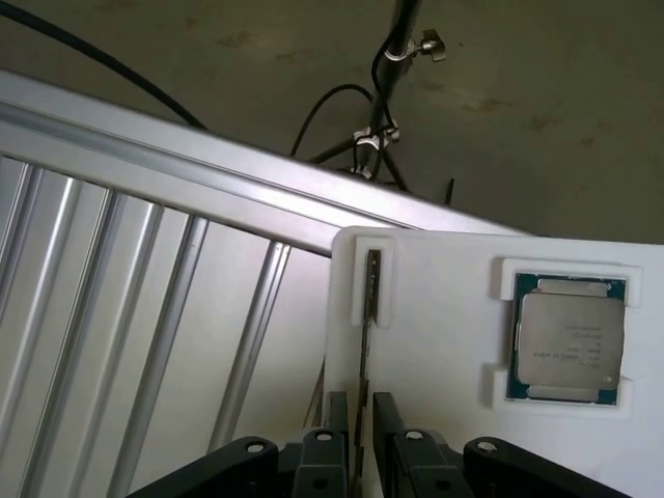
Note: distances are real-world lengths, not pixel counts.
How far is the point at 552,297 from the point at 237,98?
1.039 meters

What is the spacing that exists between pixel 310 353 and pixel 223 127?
97.9cm

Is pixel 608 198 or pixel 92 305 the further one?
pixel 608 198

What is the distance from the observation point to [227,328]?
19.0 cm

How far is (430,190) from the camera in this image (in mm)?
1047

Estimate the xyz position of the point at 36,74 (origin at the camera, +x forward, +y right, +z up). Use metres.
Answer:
(1.054, -0.768, 0.469)

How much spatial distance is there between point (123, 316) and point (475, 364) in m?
0.162

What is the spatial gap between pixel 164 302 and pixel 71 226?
2.22 inches

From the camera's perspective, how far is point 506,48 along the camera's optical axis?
1.053 m

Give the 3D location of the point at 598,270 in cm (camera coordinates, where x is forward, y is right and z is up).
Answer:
(16.9, 11.2, -0.7)

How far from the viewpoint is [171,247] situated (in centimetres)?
19.0

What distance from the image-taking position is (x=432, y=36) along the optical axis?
37.0cm

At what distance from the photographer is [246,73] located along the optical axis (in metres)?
1.056

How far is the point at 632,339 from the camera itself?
0.177m

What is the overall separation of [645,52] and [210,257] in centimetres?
133.6

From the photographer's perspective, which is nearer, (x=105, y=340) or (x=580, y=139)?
(x=105, y=340)

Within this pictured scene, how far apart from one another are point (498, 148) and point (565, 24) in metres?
0.374

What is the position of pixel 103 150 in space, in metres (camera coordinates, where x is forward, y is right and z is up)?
(0.190, -0.107, 0.048)

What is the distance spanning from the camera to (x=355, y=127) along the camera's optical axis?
1.051 meters

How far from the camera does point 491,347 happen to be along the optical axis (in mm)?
179

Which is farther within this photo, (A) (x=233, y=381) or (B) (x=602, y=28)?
(B) (x=602, y=28)
